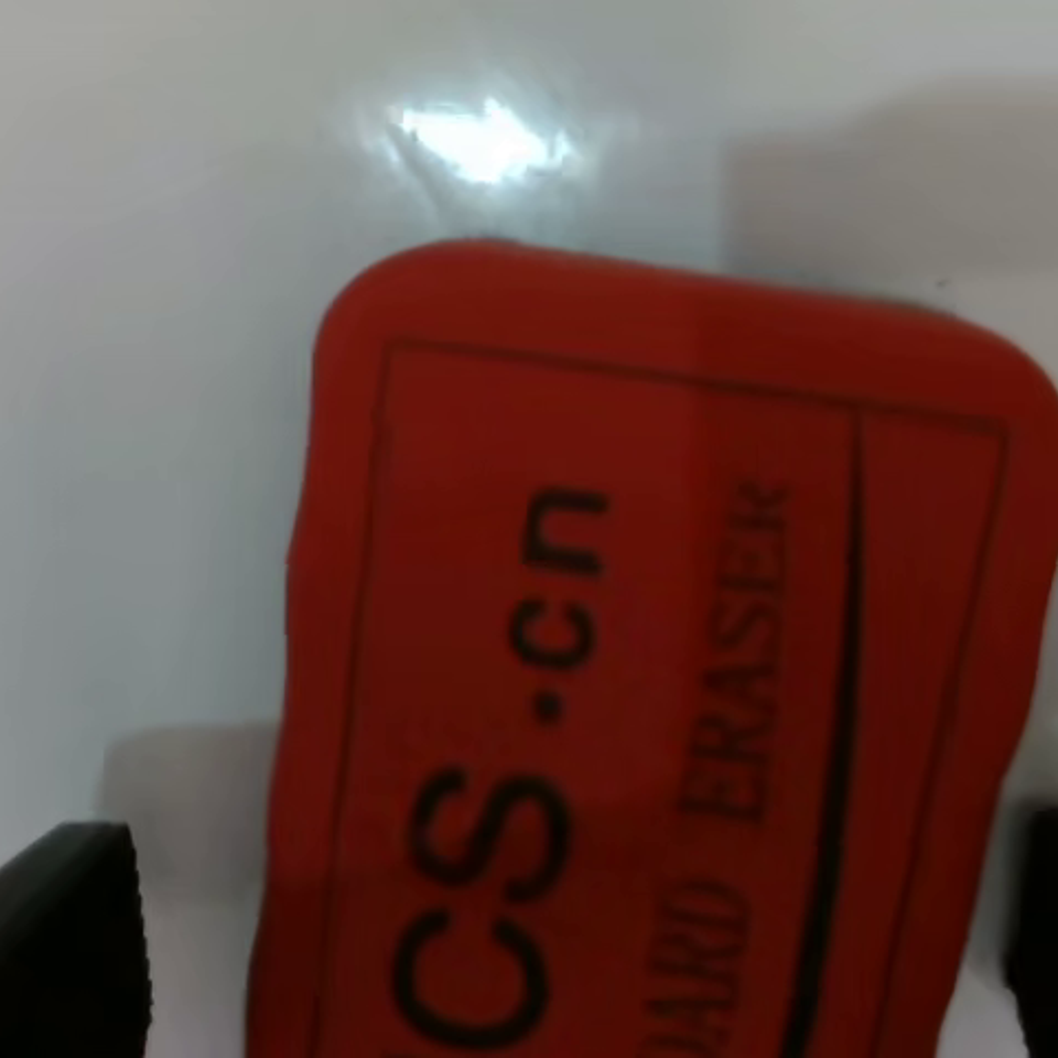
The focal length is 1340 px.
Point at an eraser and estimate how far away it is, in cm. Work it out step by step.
Position in the image: (660, 662)
Endpoints: (290, 639), (1022, 732)
Size in the image = √((1022 - 290)² + (732 - 639)²) = 738 px
Physical size ≈ 5.5 cm
Distance from the camera = focal length × physical size / size in the image = 1340 × 5.5 / 738 = 10.0 cm
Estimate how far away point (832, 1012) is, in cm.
10.4
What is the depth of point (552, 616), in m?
0.100
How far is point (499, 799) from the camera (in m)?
0.103
